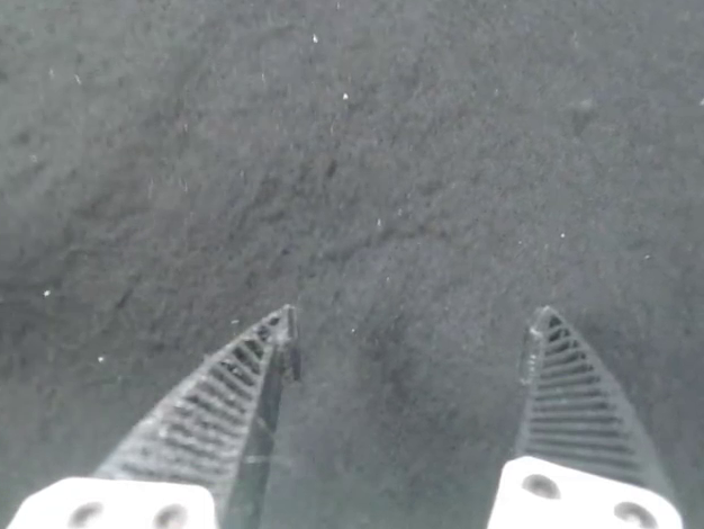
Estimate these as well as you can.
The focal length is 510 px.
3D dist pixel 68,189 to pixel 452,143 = 5.0 inches
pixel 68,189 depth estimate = 6.5 inches
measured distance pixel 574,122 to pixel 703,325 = 3.0 inches
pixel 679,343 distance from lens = 6.2 inches
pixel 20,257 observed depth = 6.3 inches
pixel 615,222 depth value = 6.6 inches
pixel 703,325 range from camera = 6.3 inches
